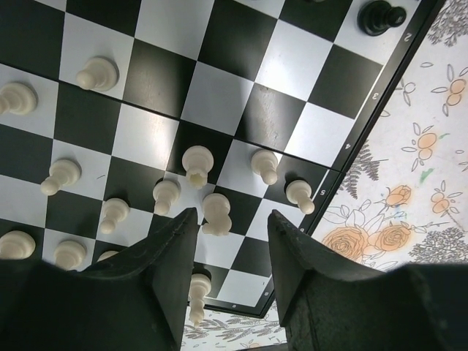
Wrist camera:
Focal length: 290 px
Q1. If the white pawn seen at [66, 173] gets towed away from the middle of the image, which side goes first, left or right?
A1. left

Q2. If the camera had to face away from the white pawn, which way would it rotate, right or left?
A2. right

